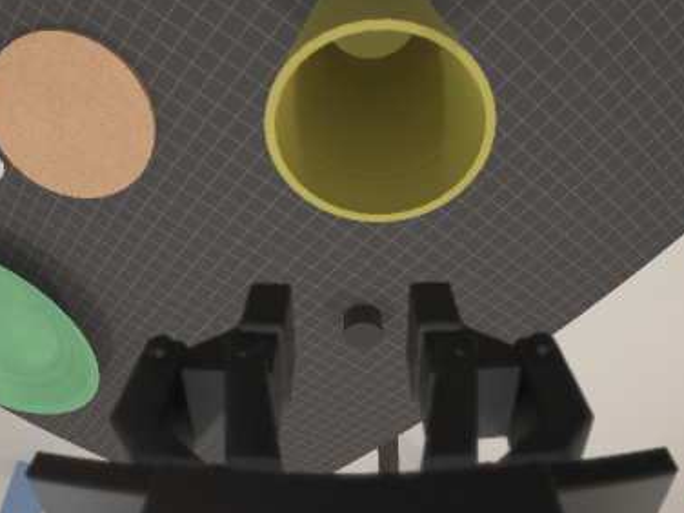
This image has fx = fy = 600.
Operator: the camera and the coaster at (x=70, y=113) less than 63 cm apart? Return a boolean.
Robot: True
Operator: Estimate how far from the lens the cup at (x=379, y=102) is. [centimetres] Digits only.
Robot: 24.3
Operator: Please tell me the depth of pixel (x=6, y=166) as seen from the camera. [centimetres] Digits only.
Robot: 31.9
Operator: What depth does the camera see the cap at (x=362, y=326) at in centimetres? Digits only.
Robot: 37.7
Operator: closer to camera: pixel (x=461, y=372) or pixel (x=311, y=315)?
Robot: pixel (x=461, y=372)
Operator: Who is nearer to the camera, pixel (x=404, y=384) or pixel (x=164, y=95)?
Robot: pixel (x=164, y=95)
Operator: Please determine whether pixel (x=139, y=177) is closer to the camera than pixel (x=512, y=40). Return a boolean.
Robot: False
